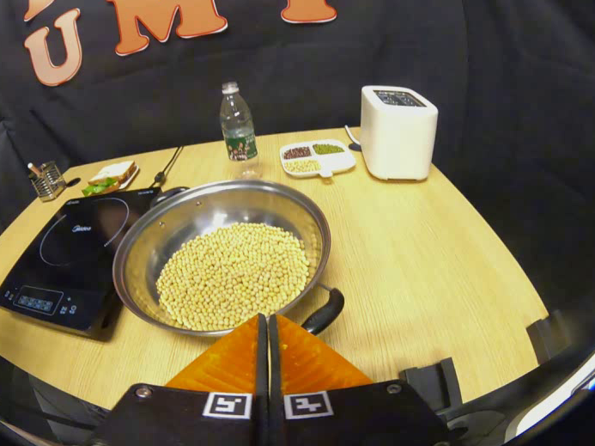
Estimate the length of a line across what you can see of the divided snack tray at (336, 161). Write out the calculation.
Physical span ≈ 15.5 cm
Edges: (281, 163), (352, 155)
Span in pixels = √((352 - 281)² + (163 - 155)²) = 71 px
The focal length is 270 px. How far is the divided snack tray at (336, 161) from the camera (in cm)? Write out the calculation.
Depth = focal length · physical span / span in pixels = 270 · 15.5 / 71 = 58.9 cm
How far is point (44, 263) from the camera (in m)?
0.336
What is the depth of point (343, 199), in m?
0.460
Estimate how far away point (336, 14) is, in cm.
57.2
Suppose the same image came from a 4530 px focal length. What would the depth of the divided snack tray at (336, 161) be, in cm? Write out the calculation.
Depth = focal length · physical span / span in pixels = 4530 · 15.5 / 71 = 988.9 cm
